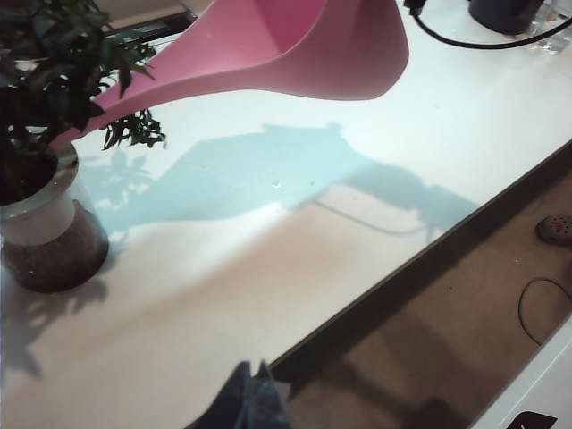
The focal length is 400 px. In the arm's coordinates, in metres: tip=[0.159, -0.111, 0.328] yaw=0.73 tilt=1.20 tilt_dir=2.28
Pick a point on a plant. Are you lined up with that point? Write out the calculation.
Plant: at (45, 81)
Spot straight below the gripper: below the picture
Offset right in the picture ≈ -0.123 m
Offset up in the picture ≈ 0.157 m
Picture right, in the arm's axes = (cos(yaw), sin(yaw)) = (cos(0.73), sin(0.73)) = (0.745, 0.667)
Picture up, in the arm's axes = (-sin(yaw), cos(yaw)) = (-0.667, 0.745)
Move = offset right × picture right + offset up × picture up = -0.123 × (0.745, 0.667) + 0.157 × (-0.667, 0.745) = (-0.196, 0.035) m
Goal = tip + move = (0.159, -0.111) + (-0.196, 0.035) = (-0.037, -0.076) m
Distance to move = √((-0.196)² + 0.035²) = 0.199 m
Lined up (within 0.02 m)? 0.199 ≥ 0.02, so no
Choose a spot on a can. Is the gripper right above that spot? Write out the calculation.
Can: at (296, 54)
Spot straight below the gripper: below the picture
Offset right in the picture ≈ 0.011 m
Offset up in the picture ≈ 0.275 m
Picture right, in the arm's axes = (cos(yaw), sin(yaw)) = (cos(0.73), sin(0.73)) = (0.745, 0.667)
Picture up, in the arm's axes = (-sin(yaw), cos(yaw)) = (-0.667, 0.745)
Move = offset right × picture right + offset up × picture up = 0.011 × (0.745, 0.667) + 0.275 × (-0.667, 0.745) = (-0.175, 0.212) m
Goal = tip + move = (0.159, -0.111) + (-0.175, 0.212) = (-0.016, 0.101) m
Distance to move = √((-0.175)² + 0.212²) = 0.275 m
Lined up (within 0.02 m)? 0.275 ≥ 0.02, so no
